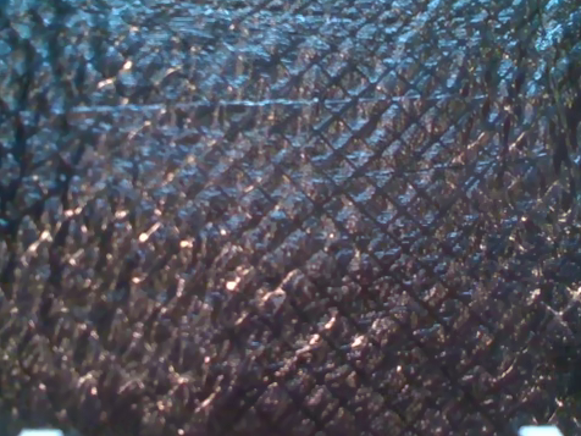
Q1. At what distance from the camera does the spot at x=564, y=111 appear? Reply in plain English.
A1. Roughly 24.1 cm from the viewpoint.

Q2. From the viewpoint of this shot, is the spot at x=515, y=352 under 10 cm away?
A2. No.

Q3. How much distance separates the camera from the spot at x=430, y=12? Reply in plain English.
A3. It's roughly 25.0 cm from the lens.

